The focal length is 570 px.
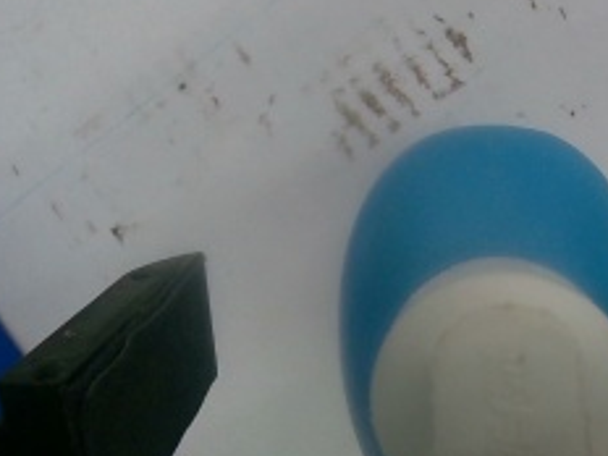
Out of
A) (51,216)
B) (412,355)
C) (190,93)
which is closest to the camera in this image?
(412,355)

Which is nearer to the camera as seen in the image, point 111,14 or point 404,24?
point 404,24

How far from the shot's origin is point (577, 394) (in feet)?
0.18

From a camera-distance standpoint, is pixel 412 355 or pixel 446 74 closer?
pixel 412 355

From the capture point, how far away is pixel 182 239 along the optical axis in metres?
0.28

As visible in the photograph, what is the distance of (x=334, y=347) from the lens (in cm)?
26.8

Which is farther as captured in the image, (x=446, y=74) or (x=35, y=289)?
(x=35, y=289)

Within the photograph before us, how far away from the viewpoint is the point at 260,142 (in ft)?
0.87

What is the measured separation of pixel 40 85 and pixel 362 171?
6.17 inches

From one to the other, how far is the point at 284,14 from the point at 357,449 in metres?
0.20

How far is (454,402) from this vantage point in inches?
2.30

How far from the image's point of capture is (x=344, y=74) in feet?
0.82

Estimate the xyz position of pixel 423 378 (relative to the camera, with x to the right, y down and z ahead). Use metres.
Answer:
(0.013, 0.017, 0.061)

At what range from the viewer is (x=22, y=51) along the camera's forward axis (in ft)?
0.94

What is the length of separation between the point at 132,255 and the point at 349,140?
0.390 feet

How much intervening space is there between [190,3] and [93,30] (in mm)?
48

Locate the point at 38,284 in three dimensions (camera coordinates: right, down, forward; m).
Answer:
(-0.129, 0.028, 0.302)

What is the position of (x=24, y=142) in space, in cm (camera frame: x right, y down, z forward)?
(-13.0, -4.0, 29.3)

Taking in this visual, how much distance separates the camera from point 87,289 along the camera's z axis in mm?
296

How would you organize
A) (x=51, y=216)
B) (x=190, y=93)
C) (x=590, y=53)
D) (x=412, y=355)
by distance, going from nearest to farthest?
(x=412, y=355)
(x=590, y=53)
(x=190, y=93)
(x=51, y=216)

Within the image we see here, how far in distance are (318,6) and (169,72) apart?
7.4 cm

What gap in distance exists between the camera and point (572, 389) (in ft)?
0.18

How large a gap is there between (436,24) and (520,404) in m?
0.21
